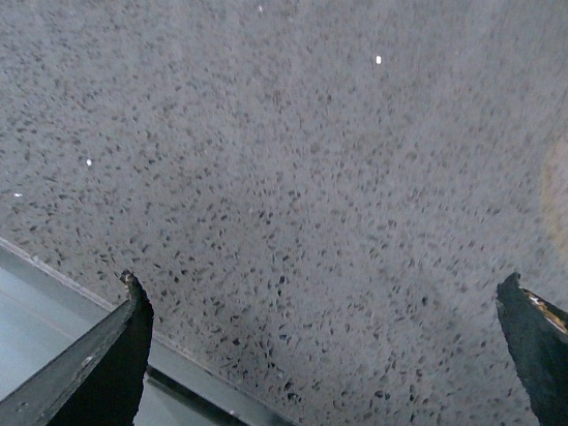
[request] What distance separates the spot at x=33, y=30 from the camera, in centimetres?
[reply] 20.6
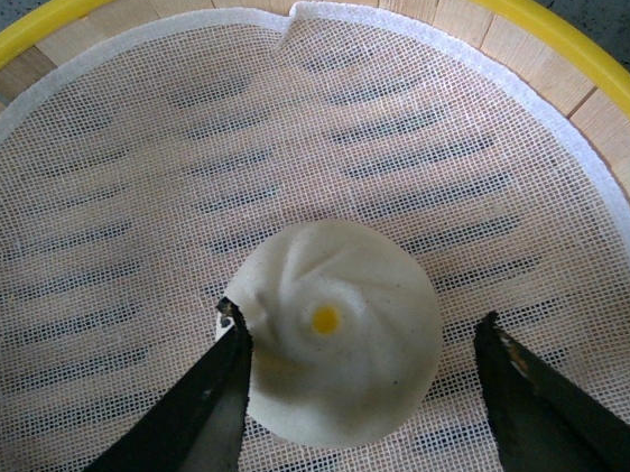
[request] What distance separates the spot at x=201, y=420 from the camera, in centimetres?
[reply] 6.8
